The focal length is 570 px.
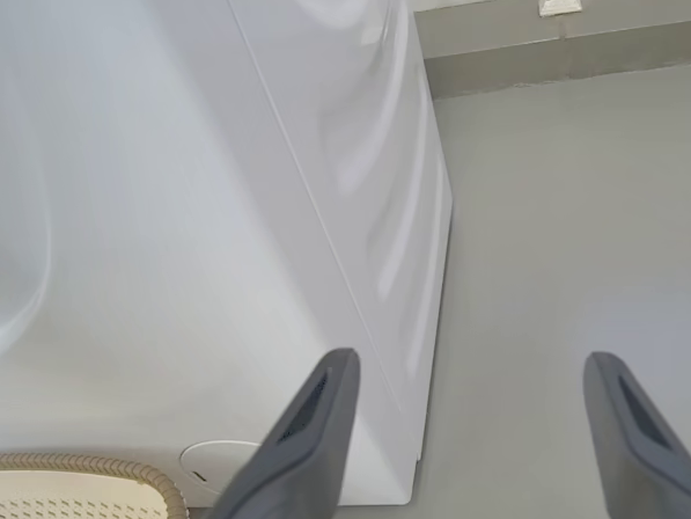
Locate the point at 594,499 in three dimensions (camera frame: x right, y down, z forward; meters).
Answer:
(0.176, 0.172, 0.372)

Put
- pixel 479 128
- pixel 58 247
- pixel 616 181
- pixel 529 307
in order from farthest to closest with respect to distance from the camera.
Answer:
pixel 479 128
pixel 616 181
pixel 529 307
pixel 58 247

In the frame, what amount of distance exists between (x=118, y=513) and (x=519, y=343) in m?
0.346

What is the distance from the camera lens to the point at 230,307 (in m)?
0.292

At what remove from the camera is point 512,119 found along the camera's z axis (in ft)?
2.634

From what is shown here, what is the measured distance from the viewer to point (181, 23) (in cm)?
21.2

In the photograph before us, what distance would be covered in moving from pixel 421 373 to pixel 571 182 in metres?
0.343

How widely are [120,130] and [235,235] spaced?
0.059 m

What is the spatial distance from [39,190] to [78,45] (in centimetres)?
8.4

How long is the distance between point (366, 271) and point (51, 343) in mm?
181

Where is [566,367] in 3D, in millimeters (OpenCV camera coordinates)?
(193, 95, 466)

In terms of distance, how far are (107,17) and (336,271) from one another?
0.164 metres

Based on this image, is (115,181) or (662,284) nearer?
(115,181)

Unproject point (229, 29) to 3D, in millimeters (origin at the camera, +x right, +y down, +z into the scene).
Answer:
(-45, -93, 240)

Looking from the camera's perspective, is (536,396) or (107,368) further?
(536,396)

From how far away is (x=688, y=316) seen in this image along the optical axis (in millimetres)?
460

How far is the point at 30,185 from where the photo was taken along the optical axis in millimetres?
278

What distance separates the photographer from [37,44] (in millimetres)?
218

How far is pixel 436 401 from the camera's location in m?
0.487

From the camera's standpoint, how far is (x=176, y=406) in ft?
1.206

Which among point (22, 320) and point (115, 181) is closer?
point (115, 181)

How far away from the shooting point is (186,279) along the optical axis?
0.934 ft

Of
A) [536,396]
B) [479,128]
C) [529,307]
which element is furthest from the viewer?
[479,128]
